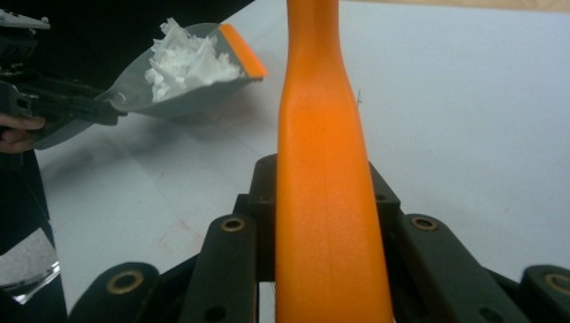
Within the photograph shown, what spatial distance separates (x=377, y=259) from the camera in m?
0.065

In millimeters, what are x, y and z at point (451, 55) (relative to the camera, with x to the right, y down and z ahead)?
(171, -108, 298)

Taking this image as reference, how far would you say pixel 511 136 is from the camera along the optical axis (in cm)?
21.5

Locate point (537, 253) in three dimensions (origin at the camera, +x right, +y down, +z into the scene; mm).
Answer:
(140, 51, 161)

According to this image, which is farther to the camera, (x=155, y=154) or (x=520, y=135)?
(x=155, y=154)

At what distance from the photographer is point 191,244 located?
234mm

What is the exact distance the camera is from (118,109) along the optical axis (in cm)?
29.8

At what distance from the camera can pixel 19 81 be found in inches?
11.04

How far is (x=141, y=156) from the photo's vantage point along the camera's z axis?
0.339 m

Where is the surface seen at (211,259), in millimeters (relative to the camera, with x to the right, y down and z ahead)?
(-15, 21, 62)

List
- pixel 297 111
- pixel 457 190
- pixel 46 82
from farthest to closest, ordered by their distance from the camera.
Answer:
pixel 46 82 → pixel 457 190 → pixel 297 111

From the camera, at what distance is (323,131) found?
8.1 cm

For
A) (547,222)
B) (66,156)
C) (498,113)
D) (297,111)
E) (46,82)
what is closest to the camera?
(297,111)

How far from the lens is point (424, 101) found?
0.267 metres

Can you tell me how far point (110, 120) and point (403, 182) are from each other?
0.286m

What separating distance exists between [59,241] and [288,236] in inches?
12.32

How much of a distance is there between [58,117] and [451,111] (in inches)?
14.55

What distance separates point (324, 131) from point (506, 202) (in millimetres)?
169

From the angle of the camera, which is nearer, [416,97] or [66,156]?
[416,97]

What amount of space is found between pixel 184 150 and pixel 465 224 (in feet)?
0.884

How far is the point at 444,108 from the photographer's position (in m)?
0.253

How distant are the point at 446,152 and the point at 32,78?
0.398 metres

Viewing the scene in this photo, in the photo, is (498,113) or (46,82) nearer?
(498,113)
